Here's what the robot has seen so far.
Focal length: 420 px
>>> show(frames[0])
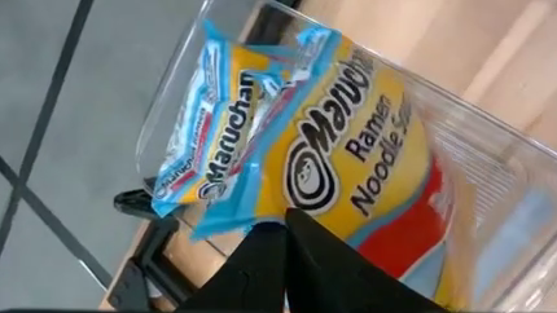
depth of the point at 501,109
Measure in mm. about 294 mm
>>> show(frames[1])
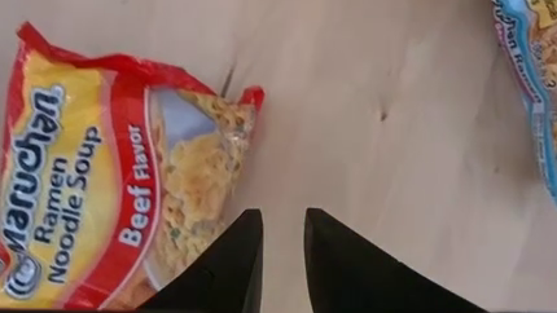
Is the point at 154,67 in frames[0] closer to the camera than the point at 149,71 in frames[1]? no
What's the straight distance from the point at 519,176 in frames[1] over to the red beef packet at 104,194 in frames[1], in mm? about 223 mm
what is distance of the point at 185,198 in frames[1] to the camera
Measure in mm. about 184 mm
